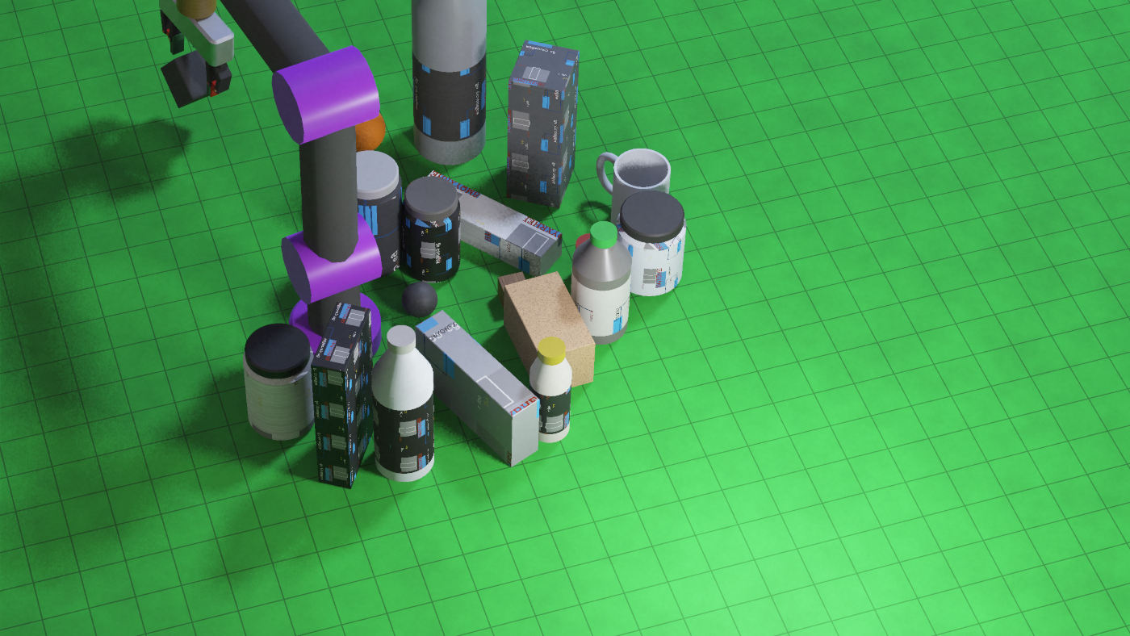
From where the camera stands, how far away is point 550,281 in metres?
3.050

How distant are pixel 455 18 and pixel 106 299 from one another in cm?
51.9

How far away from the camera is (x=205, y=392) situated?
301.5cm

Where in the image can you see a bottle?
(552, 389)

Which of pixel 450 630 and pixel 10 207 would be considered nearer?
pixel 450 630

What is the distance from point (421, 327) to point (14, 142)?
633mm

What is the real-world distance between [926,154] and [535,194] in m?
0.490

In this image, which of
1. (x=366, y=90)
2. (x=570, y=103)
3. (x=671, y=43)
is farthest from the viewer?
(x=671, y=43)

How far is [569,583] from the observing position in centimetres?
285.5

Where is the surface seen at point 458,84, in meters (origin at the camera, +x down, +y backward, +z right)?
(-0.276, -3.164, -0.126)

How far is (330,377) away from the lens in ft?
9.165

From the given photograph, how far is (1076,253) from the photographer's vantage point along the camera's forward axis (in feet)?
10.483

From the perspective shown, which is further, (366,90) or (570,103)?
(570,103)

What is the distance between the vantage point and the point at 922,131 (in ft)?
10.908

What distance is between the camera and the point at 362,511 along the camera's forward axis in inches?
114.62

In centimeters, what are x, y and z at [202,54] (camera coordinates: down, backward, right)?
(-30.9, -314.3, -42.5)

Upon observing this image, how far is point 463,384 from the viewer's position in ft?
9.671

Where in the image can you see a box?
[479,389]

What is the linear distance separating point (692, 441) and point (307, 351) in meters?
0.441
